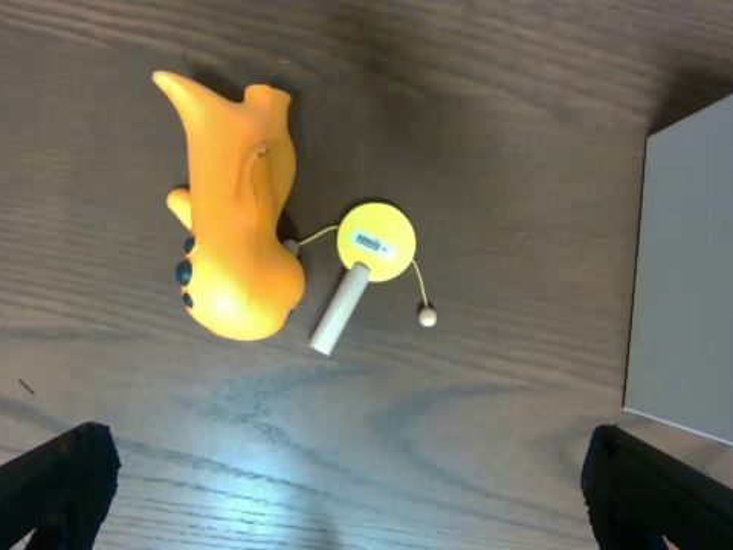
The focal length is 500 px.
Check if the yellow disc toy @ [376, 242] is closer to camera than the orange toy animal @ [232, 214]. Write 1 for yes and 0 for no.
0

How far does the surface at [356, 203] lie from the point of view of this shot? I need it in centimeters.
32 cm.

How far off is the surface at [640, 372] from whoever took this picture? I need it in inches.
13 in.

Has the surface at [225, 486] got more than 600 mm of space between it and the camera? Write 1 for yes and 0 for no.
0

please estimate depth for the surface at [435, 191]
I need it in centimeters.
33 cm.

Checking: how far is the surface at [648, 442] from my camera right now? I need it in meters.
0.34 m.

